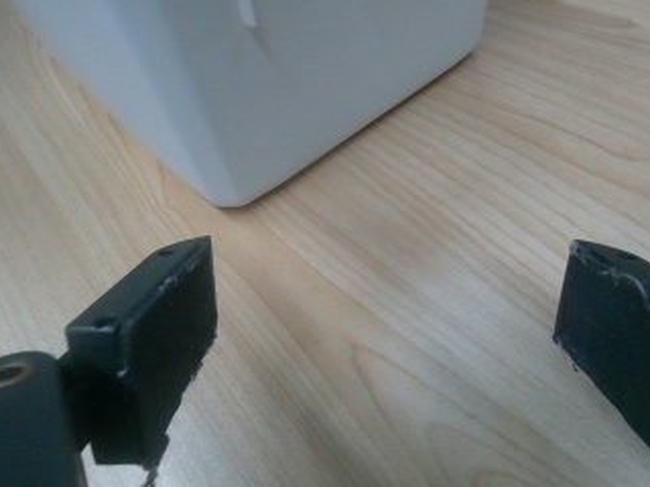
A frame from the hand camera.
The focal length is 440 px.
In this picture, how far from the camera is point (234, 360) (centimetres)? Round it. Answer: Approximately 14 centimetres.
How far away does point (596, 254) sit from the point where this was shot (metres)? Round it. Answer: Its depth is about 0.08 metres.
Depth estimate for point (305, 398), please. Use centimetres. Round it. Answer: I'd estimate 13 centimetres.
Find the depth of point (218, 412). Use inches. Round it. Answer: That's 5 inches.
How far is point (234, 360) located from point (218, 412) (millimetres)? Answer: Just about 16 millimetres.
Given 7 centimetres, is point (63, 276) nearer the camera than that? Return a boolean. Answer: False
